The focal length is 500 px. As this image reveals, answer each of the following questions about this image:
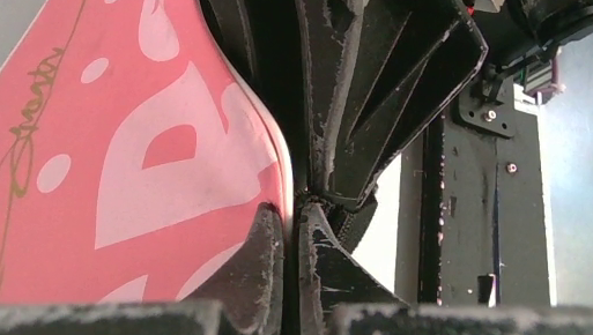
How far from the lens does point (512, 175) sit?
0.468 metres

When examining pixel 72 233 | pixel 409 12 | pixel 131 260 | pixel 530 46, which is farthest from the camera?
pixel 530 46

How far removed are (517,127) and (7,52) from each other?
442 millimetres

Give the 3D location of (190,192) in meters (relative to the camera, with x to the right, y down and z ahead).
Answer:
(-0.038, 0.009, 0.179)

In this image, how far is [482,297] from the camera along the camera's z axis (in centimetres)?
41.7

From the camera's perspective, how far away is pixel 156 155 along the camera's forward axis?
0.652ft

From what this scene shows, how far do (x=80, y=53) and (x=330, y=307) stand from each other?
0.866 ft

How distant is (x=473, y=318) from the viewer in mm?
34

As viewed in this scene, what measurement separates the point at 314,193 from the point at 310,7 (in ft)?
0.182

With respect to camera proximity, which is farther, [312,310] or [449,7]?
[449,7]

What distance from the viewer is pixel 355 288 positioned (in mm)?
84

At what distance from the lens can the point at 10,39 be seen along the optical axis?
33.0 centimetres

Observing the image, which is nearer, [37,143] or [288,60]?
[288,60]

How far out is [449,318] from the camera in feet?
0.111

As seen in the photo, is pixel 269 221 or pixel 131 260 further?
pixel 131 260

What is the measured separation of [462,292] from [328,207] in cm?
30.0

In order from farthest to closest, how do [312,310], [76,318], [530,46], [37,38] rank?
1. [530,46]
2. [37,38]
3. [312,310]
4. [76,318]

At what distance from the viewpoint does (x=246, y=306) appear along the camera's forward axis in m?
0.076

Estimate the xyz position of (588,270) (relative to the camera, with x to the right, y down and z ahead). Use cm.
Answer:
(28.1, 9.9, 47.5)

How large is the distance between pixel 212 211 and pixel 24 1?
0.882 ft

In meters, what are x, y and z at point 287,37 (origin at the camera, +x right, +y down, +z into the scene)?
(-0.003, -0.040, 0.150)

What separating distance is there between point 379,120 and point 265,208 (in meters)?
0.048

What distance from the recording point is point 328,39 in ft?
0.400
